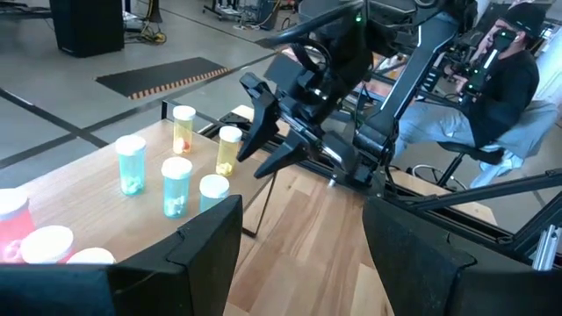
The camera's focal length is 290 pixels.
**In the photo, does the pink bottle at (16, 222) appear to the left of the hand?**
Yes.

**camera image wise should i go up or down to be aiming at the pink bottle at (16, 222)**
down

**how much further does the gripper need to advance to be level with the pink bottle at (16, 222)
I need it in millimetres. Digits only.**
77

